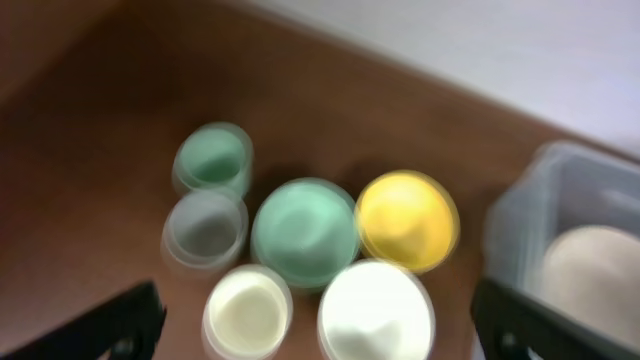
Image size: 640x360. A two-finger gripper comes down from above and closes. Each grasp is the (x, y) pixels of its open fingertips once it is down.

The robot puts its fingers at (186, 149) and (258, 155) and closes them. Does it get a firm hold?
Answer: No

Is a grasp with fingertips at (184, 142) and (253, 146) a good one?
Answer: No

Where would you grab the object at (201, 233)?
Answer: [[178, 199], [253, 195]]

